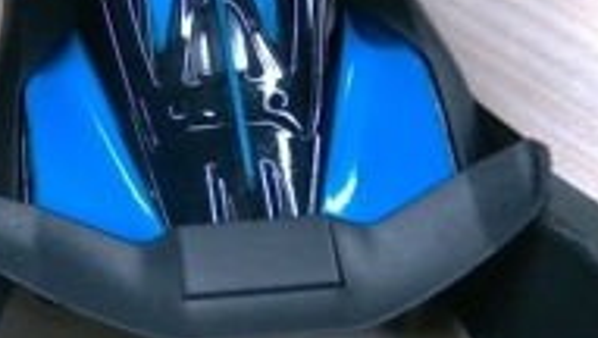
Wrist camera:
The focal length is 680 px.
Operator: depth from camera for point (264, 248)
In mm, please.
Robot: around 64 millimeters
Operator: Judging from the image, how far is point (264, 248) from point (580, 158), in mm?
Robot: around 81 millimeters
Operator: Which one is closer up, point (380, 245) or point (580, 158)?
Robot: point (380, 245)
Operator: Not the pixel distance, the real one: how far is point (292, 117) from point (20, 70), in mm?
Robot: around 32 millimeters
